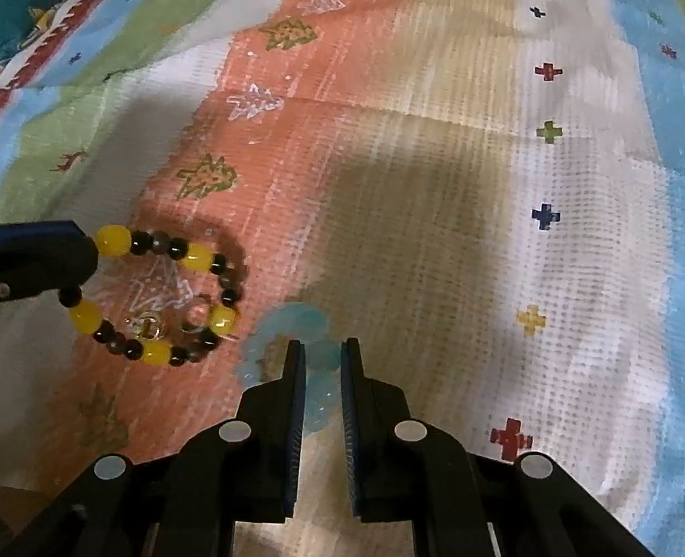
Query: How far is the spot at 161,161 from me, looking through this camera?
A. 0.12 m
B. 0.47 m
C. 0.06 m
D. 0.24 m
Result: D
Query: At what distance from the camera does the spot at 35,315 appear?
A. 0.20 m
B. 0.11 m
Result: A
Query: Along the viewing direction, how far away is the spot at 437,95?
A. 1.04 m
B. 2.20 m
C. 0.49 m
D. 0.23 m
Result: D
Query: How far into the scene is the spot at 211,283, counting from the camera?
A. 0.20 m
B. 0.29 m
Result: A
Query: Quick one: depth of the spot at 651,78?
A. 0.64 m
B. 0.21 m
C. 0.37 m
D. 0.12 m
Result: B
